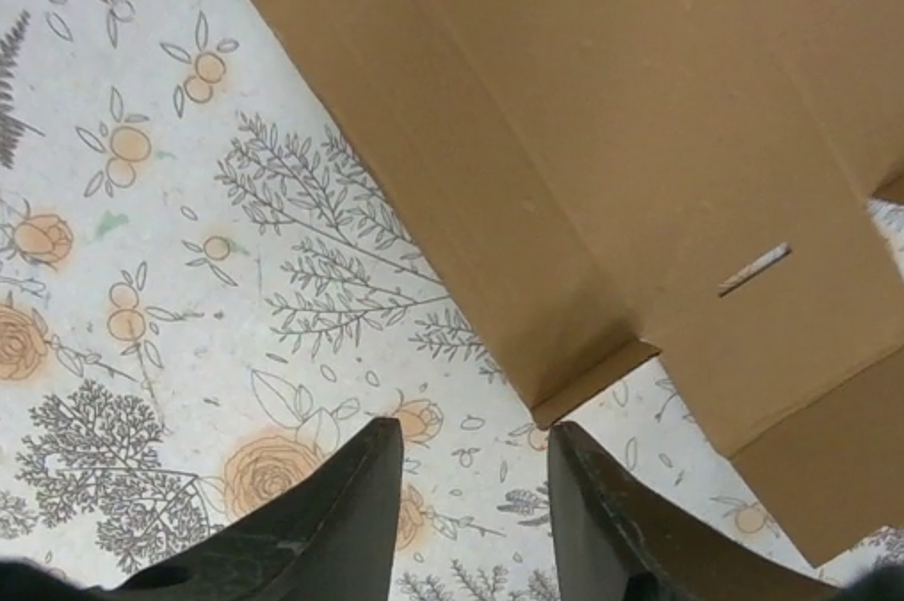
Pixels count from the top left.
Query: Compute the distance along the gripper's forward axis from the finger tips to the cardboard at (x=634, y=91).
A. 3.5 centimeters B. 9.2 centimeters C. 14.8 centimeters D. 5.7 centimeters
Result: C. 14.8 centimeters
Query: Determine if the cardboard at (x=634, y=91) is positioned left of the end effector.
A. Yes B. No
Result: B. No
